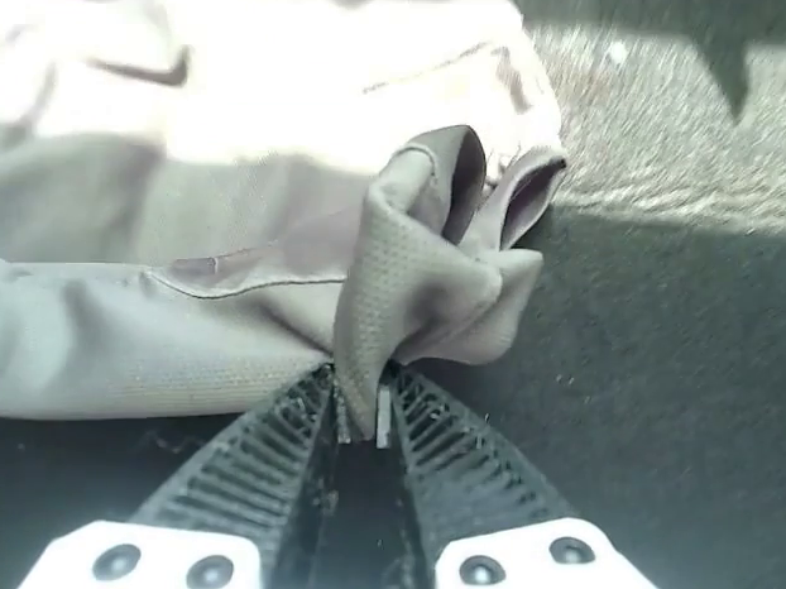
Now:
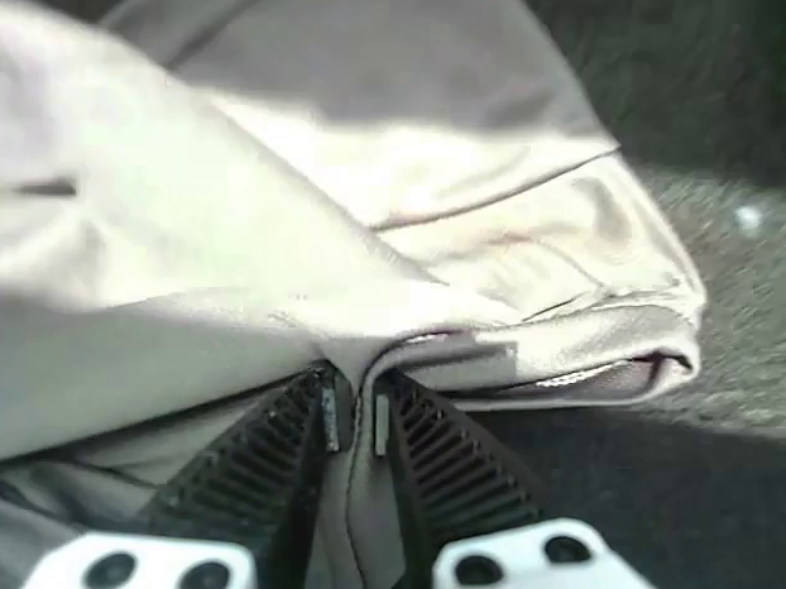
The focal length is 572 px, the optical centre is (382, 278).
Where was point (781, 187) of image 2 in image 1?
[639, 27]
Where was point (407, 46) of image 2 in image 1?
out of view
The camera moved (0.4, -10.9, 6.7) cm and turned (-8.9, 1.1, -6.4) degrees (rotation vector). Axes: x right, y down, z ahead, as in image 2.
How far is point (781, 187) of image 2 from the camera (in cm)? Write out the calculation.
Same point in image 1: (639, 27)
Lens distortion: small
With the camera's turn undone = (639, 27) rotated by (8.9, -1.1, 6.4) degrees = (680, -51)
Shift in y = -51 − 187 = -238 px
Pixels from centre = -51 − 278 = -329 px
Depth = (focal length × move down − pixels from centre × move ahead) / shift = (572 × (-10.9) − (-329) × 6.7) / (-238) = (-6234.8 − (-2204.3)) / (-238) = -4030.5 / (-238) = 16.9 cm
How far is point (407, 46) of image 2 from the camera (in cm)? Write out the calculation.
Same point in image 1: out of view, so can't triangulate
Estimated depth ≈ 15.2 cm
